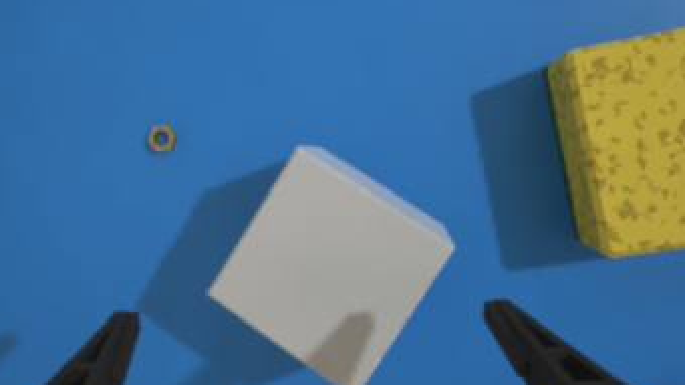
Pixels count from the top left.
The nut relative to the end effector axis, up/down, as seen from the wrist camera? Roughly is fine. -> About 5 millimetres up.
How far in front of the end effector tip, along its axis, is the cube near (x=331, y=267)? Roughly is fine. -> Around 44 millimetres to go.
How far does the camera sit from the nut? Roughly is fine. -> It's about 251 millimetres away.
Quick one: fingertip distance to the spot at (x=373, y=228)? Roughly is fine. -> 50 millimetres away.
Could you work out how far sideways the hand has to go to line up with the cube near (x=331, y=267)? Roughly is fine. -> Estimate: 10 millimetres right.
